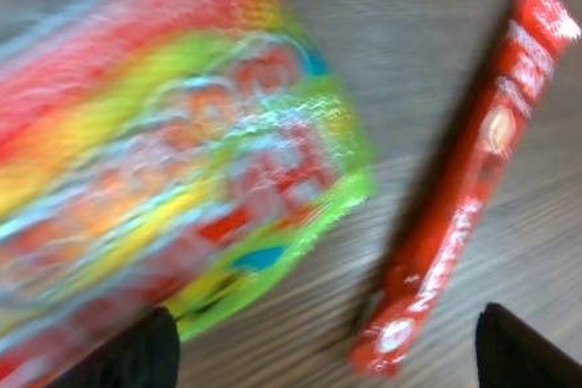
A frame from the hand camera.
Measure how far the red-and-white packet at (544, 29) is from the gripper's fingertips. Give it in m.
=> 0.134
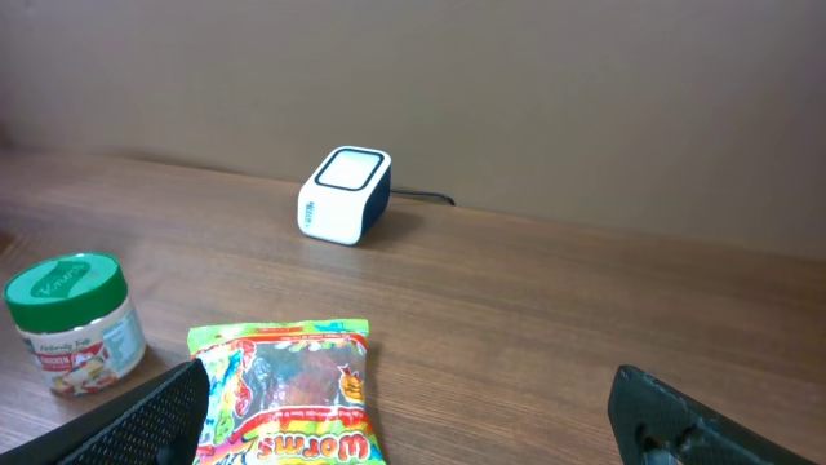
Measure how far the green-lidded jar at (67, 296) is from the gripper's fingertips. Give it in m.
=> 0.284
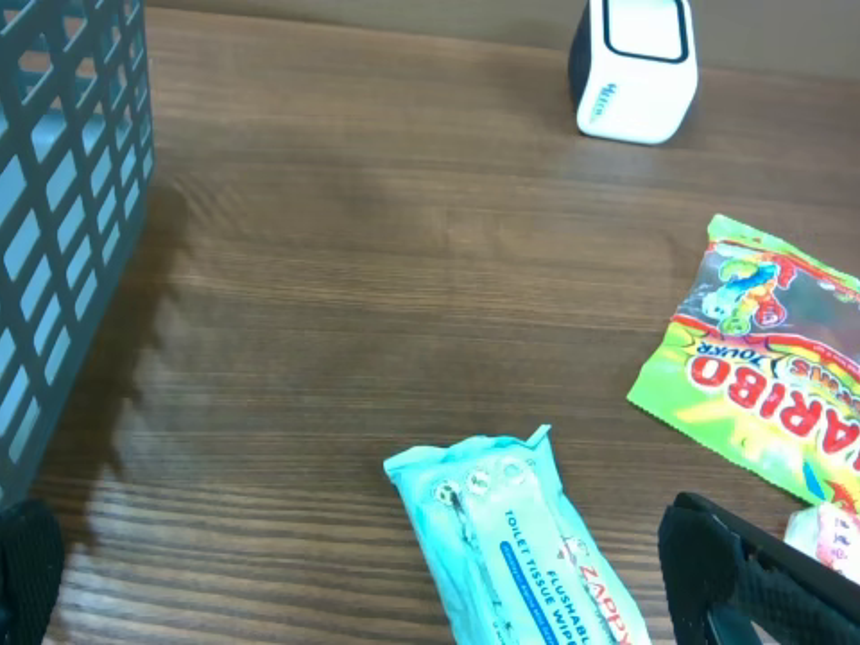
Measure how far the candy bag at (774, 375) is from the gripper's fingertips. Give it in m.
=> 0.329
